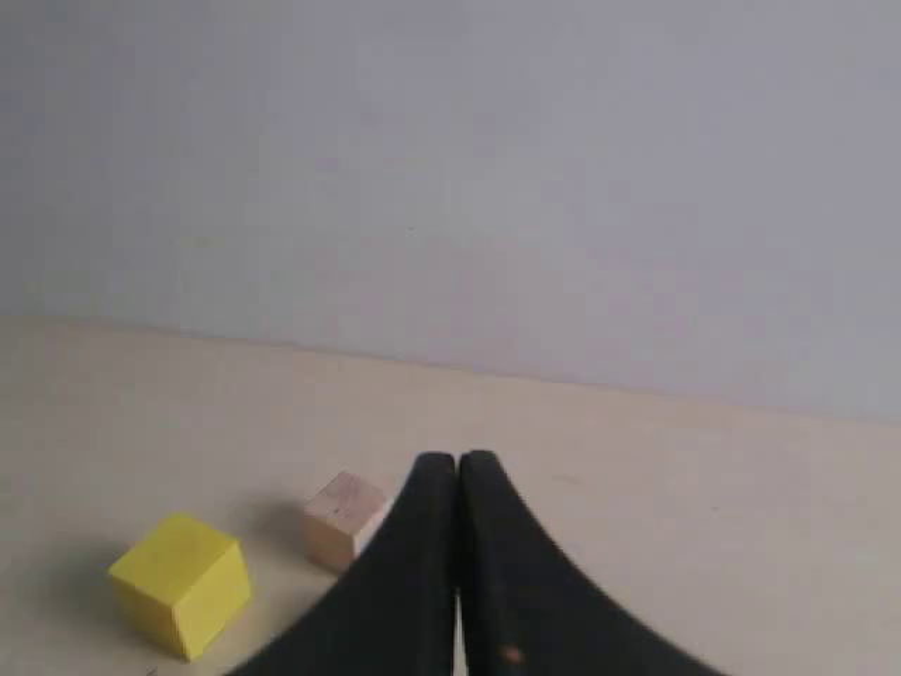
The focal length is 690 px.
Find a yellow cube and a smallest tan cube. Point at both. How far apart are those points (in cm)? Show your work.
Yellow cube: at (179, 583), depth ~ 44.7 cm
Smallest tan cube: at (345, 513), depth ~ 51.3 cm
Difference in the image plane ~ 9.9 cm
Depth difference = 51.3 - 44.7 = 6.6 cm
Straight-line distance = sqrt(difference in the image plane**2 + depth difference**2) = sqrt(9.9**2 + 6.6**2) = 11.9 cm
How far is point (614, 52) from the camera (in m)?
0.539
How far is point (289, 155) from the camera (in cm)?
66.2
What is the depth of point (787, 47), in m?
0.510
